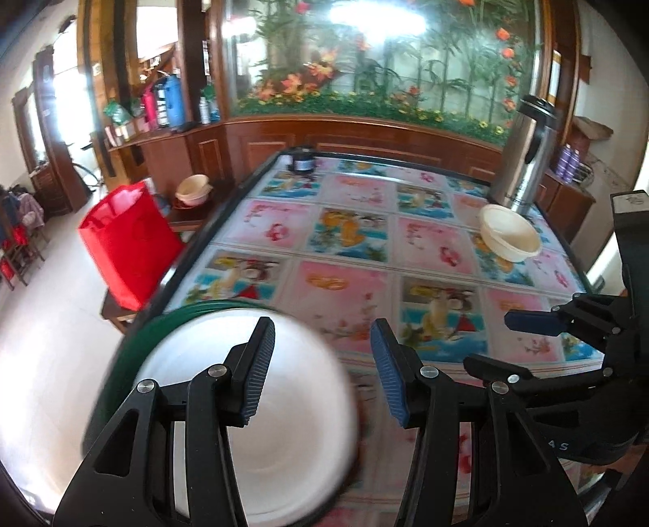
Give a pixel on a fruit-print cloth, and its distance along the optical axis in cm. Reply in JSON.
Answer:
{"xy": [348, 231], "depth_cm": 41.1}

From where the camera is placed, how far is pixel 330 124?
1129 mm

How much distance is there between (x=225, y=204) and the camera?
465mm

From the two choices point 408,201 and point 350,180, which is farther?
point 350,180

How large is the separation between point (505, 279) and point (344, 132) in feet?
3.592

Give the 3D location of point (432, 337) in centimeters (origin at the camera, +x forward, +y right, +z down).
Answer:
(27.1, 13.4, 8.7)

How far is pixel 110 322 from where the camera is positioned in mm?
1033

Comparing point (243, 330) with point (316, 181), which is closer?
point (243, 330)

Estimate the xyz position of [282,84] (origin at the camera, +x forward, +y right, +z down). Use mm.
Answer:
(1048, -204, -942)

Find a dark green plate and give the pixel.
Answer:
(134, 336)

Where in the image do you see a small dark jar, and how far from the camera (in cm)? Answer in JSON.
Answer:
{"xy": [302, 160], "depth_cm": 53.9}

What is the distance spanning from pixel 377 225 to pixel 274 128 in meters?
1.069

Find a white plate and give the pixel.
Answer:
[283, 410]

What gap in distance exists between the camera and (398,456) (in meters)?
0.177

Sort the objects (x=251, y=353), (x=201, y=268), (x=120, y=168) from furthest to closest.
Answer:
(x=120, y=168) > (x=201, y=268) > (x=251, y=353)

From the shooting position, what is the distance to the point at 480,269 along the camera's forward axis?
348 millimetres

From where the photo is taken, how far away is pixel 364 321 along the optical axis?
29.0 centimetres

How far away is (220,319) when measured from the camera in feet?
0.534

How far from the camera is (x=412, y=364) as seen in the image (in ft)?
0.266

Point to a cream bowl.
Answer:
(508,237)

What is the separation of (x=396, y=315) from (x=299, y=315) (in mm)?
118

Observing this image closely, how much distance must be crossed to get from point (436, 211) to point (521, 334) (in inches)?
11.70

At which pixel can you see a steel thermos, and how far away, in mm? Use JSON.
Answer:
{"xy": [523, 154], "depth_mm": 369}
